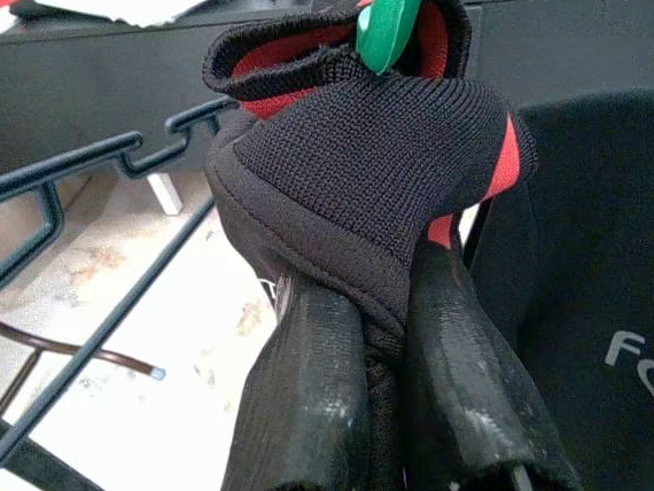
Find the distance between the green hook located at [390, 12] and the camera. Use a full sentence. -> The distance from the camera to the green hook located at [390, 12] comes out to 7 cm.
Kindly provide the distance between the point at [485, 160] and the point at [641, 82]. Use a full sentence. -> The point at [641, 82] lies at a distance from the point at [485, 160] of about 90 cm.
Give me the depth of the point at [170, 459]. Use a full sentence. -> The distance from the camera to the point at [170, 459] is 82 cm.
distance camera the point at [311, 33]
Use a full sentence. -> Along the camera's viewing axis, the point at [311, 33] is 8 cm out.
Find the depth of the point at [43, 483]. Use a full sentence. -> The point at [43, 483] appears at a camera distance of 32 cm.
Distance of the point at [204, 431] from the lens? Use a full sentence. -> In this image, the depth of the point at [204, 431] is roughly 85 cm.
